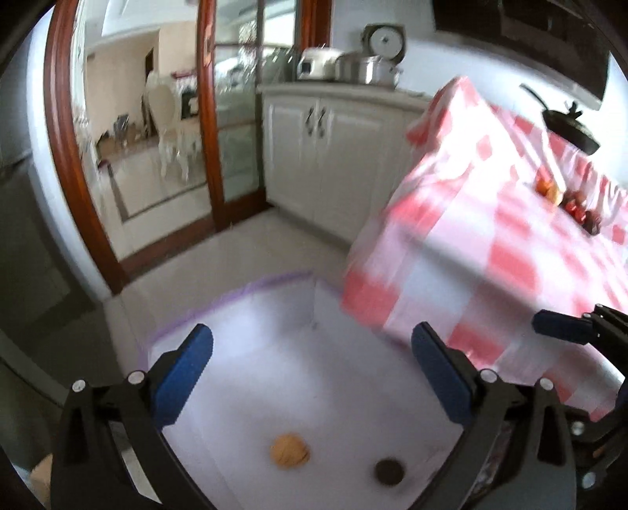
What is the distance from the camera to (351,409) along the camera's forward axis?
0.905 ft

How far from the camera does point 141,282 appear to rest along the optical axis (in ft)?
3.38

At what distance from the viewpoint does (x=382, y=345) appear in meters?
0.25

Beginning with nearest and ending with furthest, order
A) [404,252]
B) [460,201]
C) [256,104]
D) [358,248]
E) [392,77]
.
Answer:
[404,252], [358,248], [460,201], [392,77], [256,104]

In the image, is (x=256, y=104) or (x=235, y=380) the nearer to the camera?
(x=235, y=380)

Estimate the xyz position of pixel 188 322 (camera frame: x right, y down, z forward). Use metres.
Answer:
(-0.145, 0.076, 0.250)

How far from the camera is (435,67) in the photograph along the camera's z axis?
32.76 inches

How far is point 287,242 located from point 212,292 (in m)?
0.49

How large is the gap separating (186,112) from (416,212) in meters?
2.29

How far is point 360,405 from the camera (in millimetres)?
280

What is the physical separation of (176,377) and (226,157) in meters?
1.43

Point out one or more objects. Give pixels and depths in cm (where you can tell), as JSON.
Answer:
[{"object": "small dark round fruit", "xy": [389, 472]}, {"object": "red-and-white checked cloth", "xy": [491, 243], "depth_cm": 18.0}, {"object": "round tan-orange fruit", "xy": [289, 450], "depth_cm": 21.9}, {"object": "black pan", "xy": [571, 125]}]

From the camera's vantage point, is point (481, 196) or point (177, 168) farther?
point (177, 168)

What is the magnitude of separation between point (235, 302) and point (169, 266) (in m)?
1.08

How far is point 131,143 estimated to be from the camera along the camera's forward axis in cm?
232.3

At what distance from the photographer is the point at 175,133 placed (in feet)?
5.93

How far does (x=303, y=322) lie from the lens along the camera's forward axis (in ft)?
1.21

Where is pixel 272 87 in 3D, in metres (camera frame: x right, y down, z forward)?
(-0.192, -0.824, 0.948)
